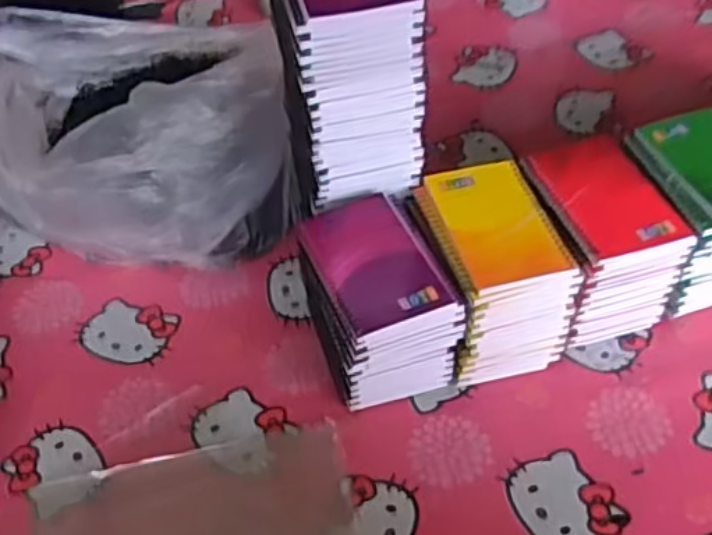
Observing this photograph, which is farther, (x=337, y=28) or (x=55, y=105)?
(x=55, y=105)

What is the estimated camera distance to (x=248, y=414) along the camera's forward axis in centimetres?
66.9

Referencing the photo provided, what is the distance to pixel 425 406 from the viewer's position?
0.67 m

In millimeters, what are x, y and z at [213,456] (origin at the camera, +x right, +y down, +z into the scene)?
(-118, 156, 643)

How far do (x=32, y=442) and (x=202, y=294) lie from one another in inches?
8.18

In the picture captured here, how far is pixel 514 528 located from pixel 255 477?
0.20 meters

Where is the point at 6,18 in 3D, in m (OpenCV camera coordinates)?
(-0.377, -0.267, 0.854)

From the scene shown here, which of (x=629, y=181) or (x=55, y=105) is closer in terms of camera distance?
(x=629, y=181)

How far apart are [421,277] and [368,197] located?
0.10 meters

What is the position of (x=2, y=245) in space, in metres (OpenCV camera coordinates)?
(-0.373, -0.023, 0.816)

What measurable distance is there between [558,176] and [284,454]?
331mm

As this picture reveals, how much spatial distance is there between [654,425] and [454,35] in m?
0.60

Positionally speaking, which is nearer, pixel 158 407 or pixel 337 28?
pixel 337 28

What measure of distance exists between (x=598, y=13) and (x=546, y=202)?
1.724ft

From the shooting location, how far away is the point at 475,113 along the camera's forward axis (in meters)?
0.95

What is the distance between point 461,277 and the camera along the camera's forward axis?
621 mm

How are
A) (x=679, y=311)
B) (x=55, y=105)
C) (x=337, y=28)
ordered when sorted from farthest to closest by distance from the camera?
(x=55, y=105)
(x=679, y=311)
(x=337, y=28)

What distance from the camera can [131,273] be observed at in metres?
0.78

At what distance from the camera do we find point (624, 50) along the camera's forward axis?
1.02m

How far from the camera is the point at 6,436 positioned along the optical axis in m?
0.66

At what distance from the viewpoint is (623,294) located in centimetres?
68.4

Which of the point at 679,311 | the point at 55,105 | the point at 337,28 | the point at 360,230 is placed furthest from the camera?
the point at 55,105

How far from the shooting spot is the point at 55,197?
27.92 inches
